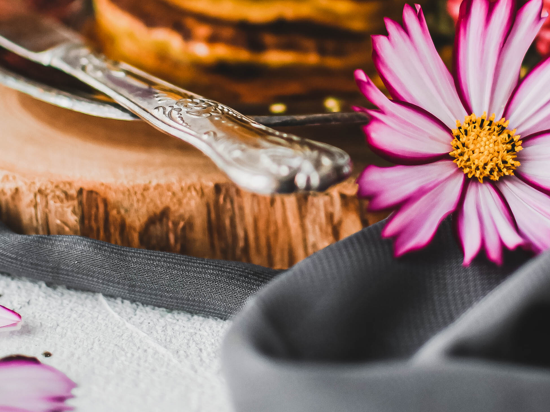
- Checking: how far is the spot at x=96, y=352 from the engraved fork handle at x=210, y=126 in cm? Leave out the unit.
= 5.7
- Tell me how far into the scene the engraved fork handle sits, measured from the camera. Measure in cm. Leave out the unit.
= 33.6
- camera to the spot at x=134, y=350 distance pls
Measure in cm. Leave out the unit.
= 33.1
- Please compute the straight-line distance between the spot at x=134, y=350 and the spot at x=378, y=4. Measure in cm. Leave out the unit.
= 11.5
